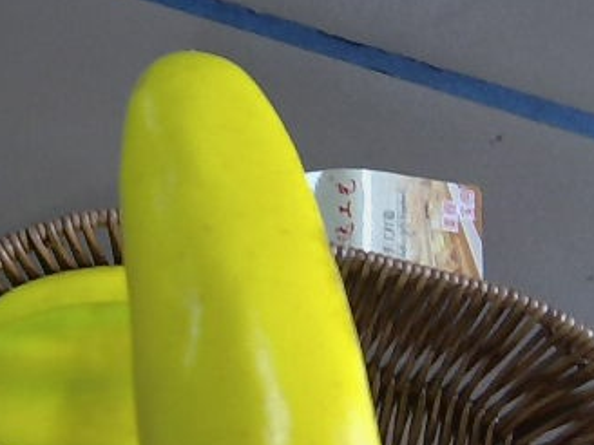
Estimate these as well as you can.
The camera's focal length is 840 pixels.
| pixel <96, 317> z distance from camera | 25.3 cm |
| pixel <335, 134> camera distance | 34.8 cm |
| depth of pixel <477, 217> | 34.3 cm |
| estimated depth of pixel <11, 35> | 34.8 cm |
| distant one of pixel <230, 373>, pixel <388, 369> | Pixel <388, 369> |
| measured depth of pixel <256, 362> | 11.1 cm |
